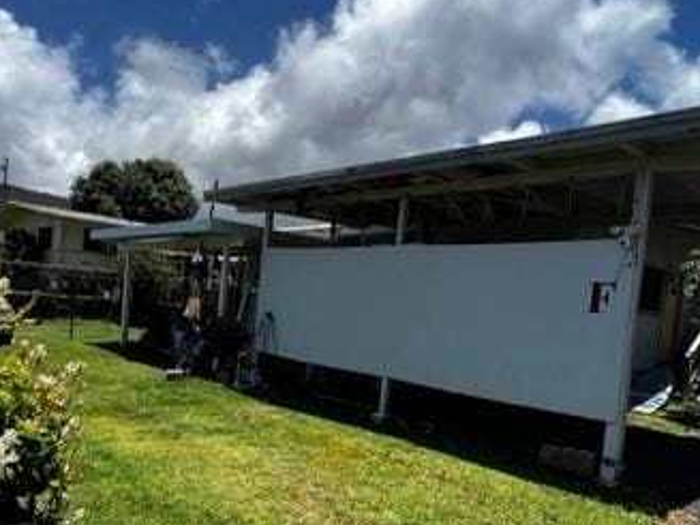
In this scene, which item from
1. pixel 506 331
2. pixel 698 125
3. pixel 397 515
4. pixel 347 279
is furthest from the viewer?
pixel 347 279

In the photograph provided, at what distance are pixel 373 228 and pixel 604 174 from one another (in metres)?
6.58

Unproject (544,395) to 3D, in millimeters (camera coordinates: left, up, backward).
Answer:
(-2123, -1522, -7222)

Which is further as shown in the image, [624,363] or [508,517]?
[624,363]

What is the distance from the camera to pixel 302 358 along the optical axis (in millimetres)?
10384

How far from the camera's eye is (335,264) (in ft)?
32.9

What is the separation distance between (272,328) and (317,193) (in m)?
2.48

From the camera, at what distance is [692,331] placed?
577 inches

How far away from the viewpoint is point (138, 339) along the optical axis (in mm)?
16346

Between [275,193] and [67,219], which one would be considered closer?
[275,193]

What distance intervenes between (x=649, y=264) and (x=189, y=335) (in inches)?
337

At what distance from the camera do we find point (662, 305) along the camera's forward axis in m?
12.8

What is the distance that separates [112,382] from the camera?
31.9 ft

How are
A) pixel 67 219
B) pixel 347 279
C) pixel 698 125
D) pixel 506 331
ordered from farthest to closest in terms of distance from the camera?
pixel 67 219 → pixel 347 279 → pixel 506 331 → pixel 698 125

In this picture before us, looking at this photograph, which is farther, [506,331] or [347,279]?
[347,279]

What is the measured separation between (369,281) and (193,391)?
3236 millimetres

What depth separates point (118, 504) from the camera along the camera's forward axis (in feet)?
14.5

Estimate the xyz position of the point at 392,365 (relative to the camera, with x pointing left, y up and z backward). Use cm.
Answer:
(-55, -149, -892)

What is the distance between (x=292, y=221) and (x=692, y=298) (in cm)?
838

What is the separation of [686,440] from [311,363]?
5468 millimetres

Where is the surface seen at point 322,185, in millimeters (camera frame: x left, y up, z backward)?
(493, 1129, -9814)

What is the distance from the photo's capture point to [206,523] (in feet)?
13.9

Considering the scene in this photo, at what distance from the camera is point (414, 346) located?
8.66m
